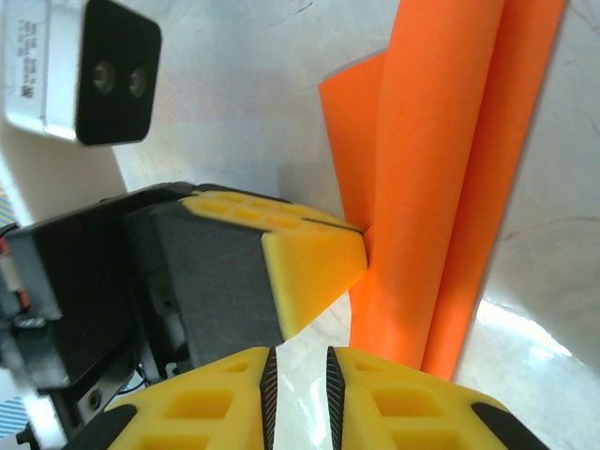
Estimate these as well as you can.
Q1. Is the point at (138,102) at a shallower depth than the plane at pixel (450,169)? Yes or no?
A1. No.

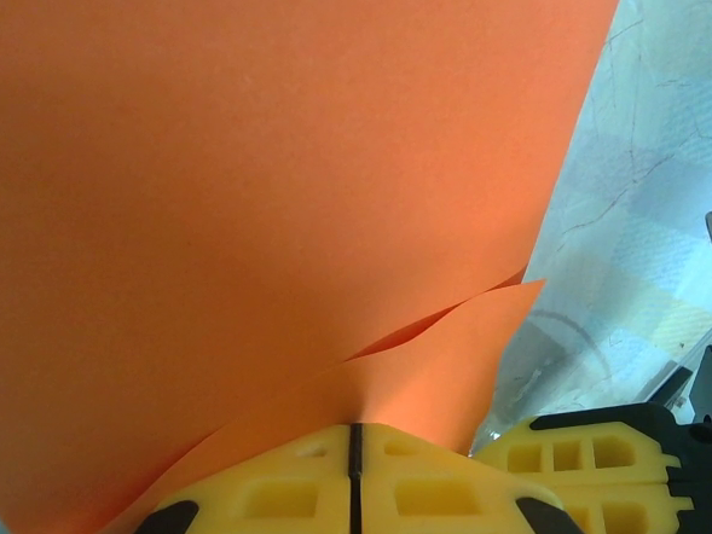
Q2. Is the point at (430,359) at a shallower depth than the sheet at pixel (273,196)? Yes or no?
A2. No.

